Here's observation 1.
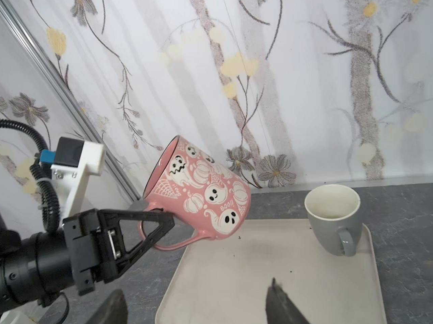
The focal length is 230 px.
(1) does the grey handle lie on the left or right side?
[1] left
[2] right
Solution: 2
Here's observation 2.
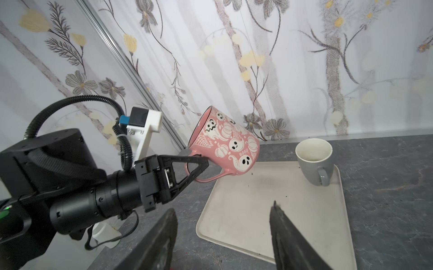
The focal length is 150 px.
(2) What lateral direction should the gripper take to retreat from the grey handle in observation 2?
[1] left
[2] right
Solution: 1
